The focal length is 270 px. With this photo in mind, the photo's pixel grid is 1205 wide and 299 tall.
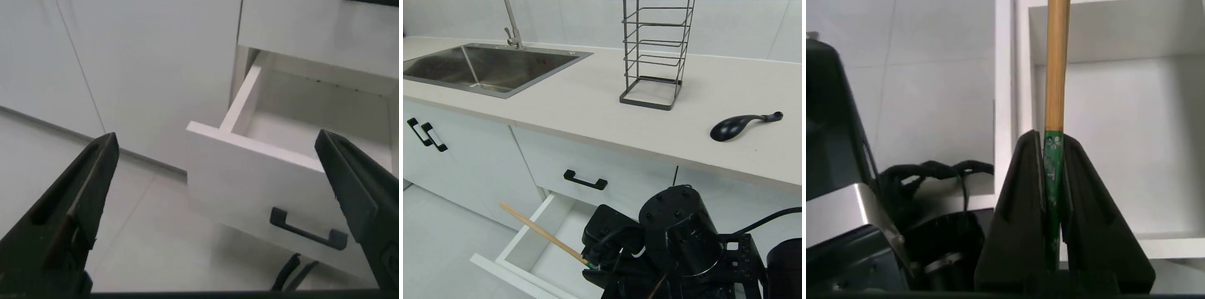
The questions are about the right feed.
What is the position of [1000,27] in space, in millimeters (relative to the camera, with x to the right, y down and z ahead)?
(-6, -143, 318)

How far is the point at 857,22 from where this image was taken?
1081mm

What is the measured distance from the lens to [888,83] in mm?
969

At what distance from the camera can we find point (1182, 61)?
422mm

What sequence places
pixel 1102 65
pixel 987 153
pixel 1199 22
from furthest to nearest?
pixel 987 153 > pixel 1102 65 > pixel 1199 22

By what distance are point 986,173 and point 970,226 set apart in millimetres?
122

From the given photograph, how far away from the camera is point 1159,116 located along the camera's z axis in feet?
1.360

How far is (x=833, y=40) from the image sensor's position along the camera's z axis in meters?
1.084

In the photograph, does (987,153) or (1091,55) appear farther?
(987,153)

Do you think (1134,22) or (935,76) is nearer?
(1134,22)

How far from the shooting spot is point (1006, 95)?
0.289 meters

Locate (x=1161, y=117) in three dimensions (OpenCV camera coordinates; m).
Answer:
(0.251, -0.052, 0.414)

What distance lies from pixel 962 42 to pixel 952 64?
3.43 inches

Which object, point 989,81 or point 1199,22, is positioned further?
point 989,81

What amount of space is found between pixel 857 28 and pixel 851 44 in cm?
7.0

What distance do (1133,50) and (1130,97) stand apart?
0.072m

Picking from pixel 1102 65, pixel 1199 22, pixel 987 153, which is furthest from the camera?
pixel 987 153

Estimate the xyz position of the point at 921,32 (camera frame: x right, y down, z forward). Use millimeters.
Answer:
(-298, -421, 995)

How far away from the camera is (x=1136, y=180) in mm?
396

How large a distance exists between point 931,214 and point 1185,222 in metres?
0.492

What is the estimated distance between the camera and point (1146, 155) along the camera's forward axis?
1.323 feet

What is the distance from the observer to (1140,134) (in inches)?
16.25

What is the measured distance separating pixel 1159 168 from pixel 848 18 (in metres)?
1.221
